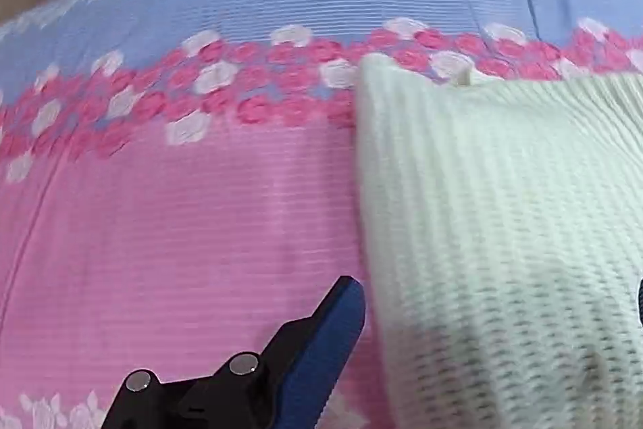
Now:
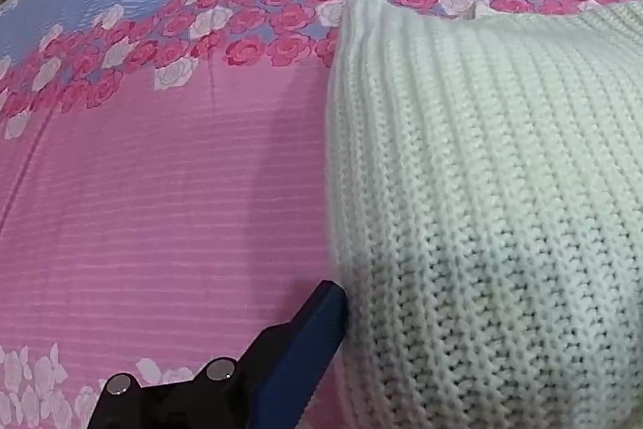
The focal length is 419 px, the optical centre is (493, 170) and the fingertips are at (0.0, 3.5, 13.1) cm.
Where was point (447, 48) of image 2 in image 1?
[453, 118]
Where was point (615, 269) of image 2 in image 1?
[595, 306]
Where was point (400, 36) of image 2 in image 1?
[414, 106]
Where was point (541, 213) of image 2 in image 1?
[537, 267]
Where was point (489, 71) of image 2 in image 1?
[489, 140]
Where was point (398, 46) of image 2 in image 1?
[414, 115]
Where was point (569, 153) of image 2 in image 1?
[557, 216]
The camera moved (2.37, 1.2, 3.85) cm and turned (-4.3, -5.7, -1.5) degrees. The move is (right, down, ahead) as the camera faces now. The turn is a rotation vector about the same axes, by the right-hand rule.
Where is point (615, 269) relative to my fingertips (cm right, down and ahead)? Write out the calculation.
Same point in image 1: (595, 306)
Lens distortion: too large to triangulate
Depth: about 11.9 cm
Right of the camera: about 3.7 cm
Down from the camera: about 3.0 cm
Offset = (right, down, depth) - fingertips = (3.7, 3.0, 11.9) - (0.0, 3.5, 13.1) = (3.7, -0.5, -1.2) cm
Would closing now pinch that exact spot? maybe
